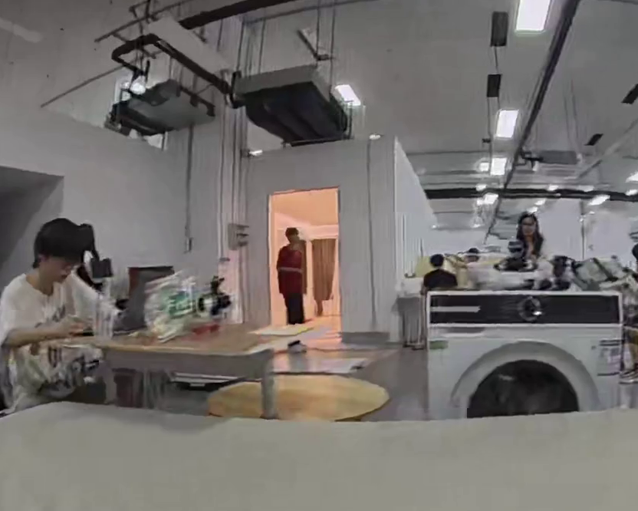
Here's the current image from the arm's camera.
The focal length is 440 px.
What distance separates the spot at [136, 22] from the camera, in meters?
4.759 m
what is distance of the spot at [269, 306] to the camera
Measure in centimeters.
665.0 cm
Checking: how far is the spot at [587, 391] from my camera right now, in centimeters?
106.3 cm
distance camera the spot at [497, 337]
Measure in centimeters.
115.0 cm
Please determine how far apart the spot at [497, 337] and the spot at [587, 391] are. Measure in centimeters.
33.1 cm
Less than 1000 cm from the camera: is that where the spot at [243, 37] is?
Yes
